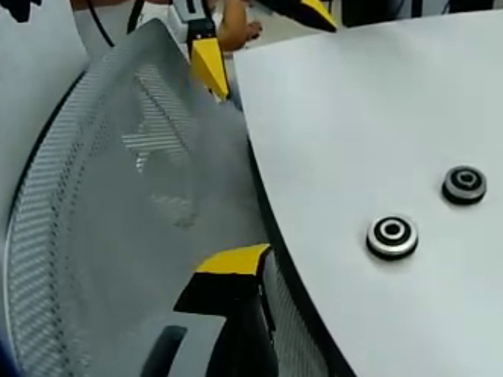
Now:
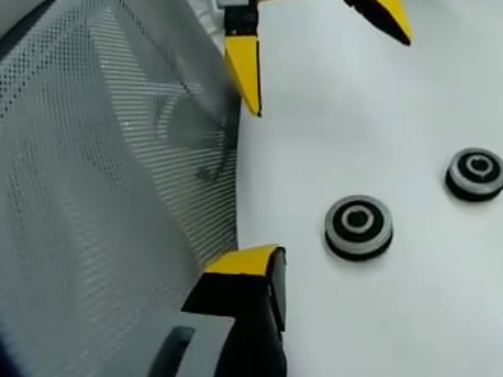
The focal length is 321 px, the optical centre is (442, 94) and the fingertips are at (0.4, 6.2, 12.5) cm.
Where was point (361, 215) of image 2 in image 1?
[394, 226]
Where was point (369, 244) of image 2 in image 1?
[401, 247]
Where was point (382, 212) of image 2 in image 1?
[409, 223]
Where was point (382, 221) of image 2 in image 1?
[410, 230]
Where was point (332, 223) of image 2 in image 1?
[372, 234]
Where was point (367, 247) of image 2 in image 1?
[400, 249]
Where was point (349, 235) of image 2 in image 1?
[385, 240]
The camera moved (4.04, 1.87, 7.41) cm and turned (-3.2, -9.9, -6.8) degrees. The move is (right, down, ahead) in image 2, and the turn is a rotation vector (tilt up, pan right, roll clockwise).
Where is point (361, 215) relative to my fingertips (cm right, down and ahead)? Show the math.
In image 1: (394, 226)
Lens distortion: significant, but it mostly cancels in the depth
Without the rotation = (394, 226) rotated by (3.2, 9.9, 6.8) degrees = (436, 201)
Shift in x = 436 - 361 = 75 px
Pixels from centre = 436 - 442 = -6 px
Depth = (focal length × move right - pixels from centre × move ahead) / shift = (321 × 4.04 - (-6) × 7.41) / 75 = (1296.84 - (-44.46)) / 75 = 1341.3 / 75 = 17.9 cm
Right of the camera ≈ -4.9 cm
Down from the camera ≈ 7.3 cm
From the fingertips = (right, down, depth) - fingertips = (-4.9, 7.3, 17.9) - (0.4, 6.2, 12.5) = (-5.3, 1.1, 5.4) cm
Would the fingertips close on that exact spot? no
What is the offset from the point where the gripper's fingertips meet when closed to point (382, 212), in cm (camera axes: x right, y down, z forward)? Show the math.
In image 1: (409, 223)
Lens distortion: small
Without the rotation = (409, 223) rotated by (3.2, 9.9, 6.8) degrees = (451, 200)
Shift in x = 451 - 382 = 69 px
Pixels from centre = 451 - 442 = 9 px
Depth = (focal length × move right - pixels from centre × move ahead) / shift = (321 × 4.04 - 9 × 7.41) / 69 = (1296.84 - 66.69) / 69 = 1230.15 / 69 = 17.8 cm
Right of the camera ≈ -3.5 cm
Down from the camera ≈ 7.0 cm
From the fingertips = (right, down, depth) - fingertips = (-3.5, 7.0, 17.8) - (0.4, 6.2, 12.5) = (-3.9, 0.8, 5.3) cm
Would the fingertips close on that exact spot? no
